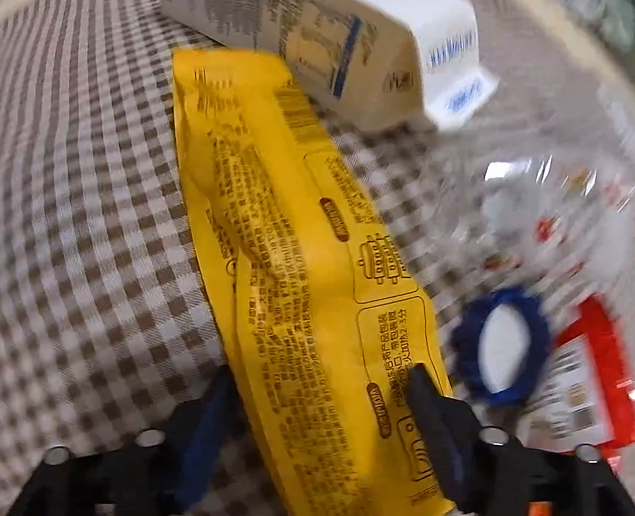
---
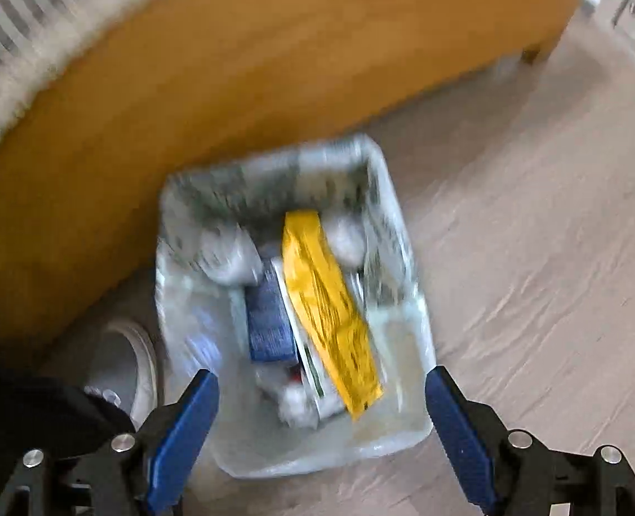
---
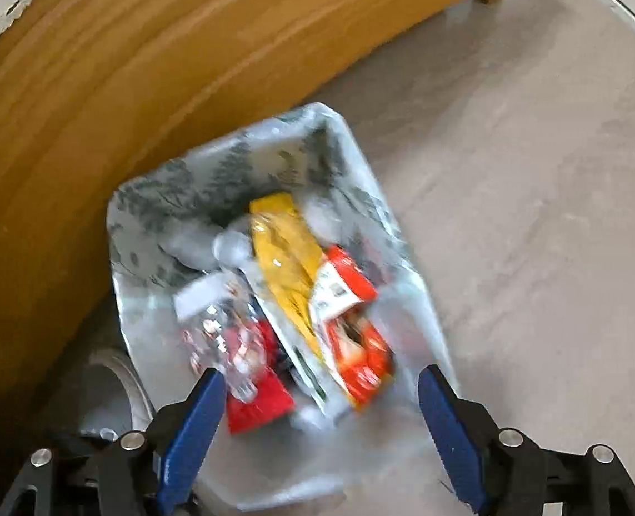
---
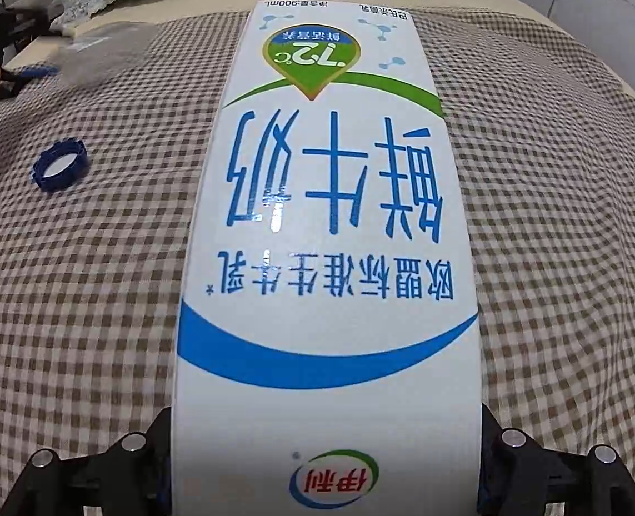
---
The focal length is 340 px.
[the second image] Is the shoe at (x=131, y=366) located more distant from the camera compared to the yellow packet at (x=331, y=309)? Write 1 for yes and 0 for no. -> 1
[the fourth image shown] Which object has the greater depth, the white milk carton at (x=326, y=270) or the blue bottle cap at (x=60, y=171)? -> The blue bottle cap is more distant.
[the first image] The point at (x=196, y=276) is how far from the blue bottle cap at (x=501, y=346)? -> Best guess: 13.4 cm.
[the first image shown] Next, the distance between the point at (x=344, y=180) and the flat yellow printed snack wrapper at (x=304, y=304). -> About 5.7 cm apart.
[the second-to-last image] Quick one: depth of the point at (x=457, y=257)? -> Roughly 40.2 cm.
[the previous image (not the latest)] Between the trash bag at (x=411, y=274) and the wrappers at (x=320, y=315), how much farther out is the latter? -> Just about 9.4 cm.
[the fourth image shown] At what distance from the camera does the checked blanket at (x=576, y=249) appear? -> It's roughly 20.6 cm from the lens.
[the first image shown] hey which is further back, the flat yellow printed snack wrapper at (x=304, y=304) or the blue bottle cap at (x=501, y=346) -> The blue bottle cap is the more distant one.
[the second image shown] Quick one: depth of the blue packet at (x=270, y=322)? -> It's roughly 36.4 cm from the lens.
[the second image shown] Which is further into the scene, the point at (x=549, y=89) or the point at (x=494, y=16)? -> The point at (x=549, y=89), by depth.
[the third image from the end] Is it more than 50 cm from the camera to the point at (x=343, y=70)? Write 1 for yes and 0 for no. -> 0
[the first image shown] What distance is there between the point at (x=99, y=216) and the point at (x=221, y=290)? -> 6.7 cm or so.
